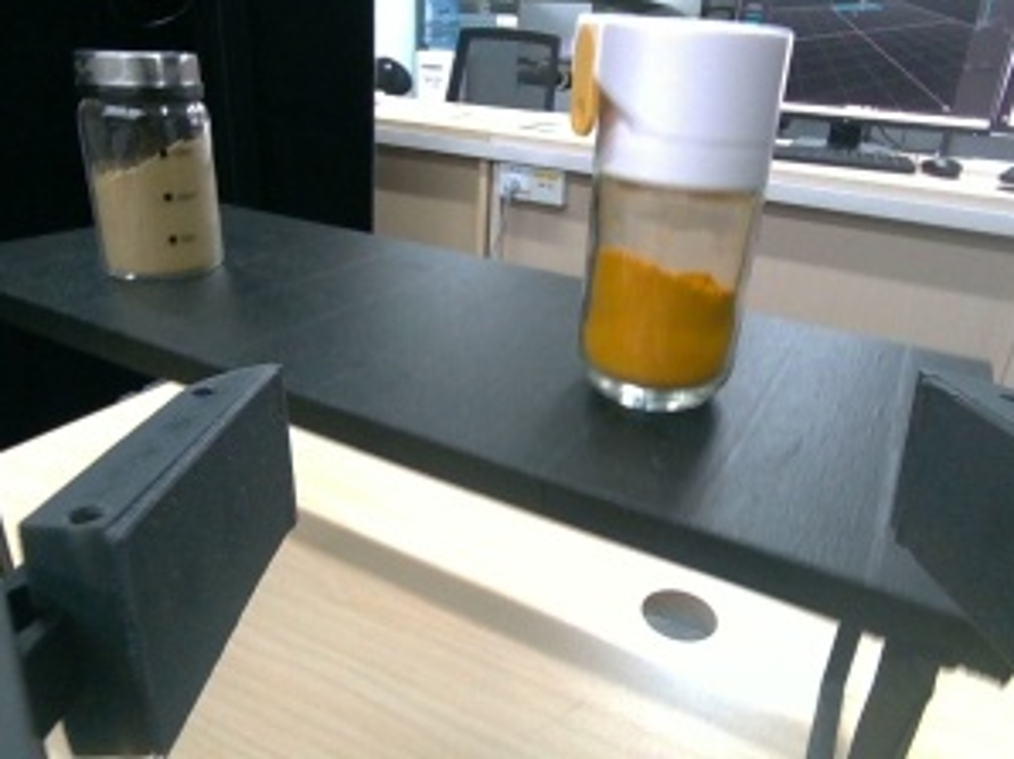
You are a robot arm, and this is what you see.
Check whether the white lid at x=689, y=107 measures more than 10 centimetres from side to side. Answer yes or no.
no
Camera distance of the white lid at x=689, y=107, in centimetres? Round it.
25 centimetres
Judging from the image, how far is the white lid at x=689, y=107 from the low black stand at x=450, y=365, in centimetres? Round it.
14 centimetres
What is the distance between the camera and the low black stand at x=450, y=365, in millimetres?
315 millimetres
